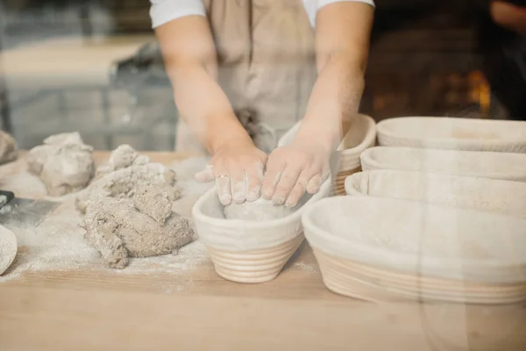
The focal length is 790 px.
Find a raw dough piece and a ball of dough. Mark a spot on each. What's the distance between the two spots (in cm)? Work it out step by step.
Raw dough piece: at (132, 210), depth ≈ 110.4 cm
Ball of dough: at (257, 211), depth ≈ 103.8 cm
Difference in the image plane ≈ 17.4 cm
Depth difference = 110.4 - 103.8 = 6.6 cm
Straight-line distance = √(difference in the image plane² + depth difference²) = √(17.4² + 6.6²) = 18.6 cm
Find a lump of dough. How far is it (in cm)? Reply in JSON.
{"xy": [133, 229], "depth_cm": 109.0}
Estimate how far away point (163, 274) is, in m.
1.054
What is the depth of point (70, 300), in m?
1.001
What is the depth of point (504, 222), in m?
0.963
